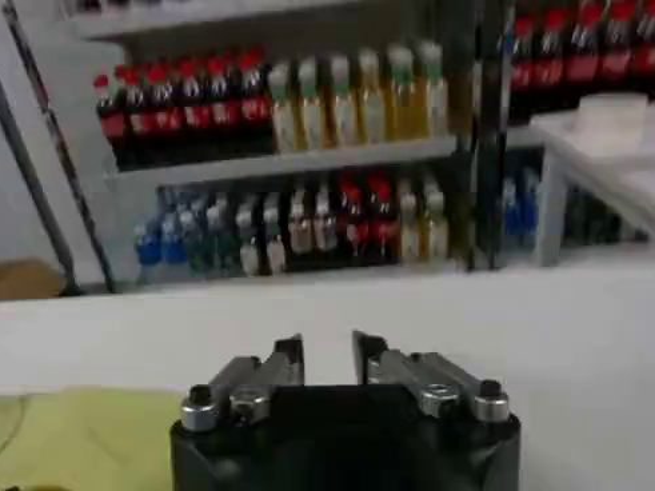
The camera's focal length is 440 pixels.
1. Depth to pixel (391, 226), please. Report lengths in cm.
114.1
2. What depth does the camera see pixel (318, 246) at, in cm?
117.1
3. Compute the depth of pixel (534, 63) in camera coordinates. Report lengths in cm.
100.2
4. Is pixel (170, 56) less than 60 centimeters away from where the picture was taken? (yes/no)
No
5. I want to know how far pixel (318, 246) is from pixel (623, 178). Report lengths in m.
0.730
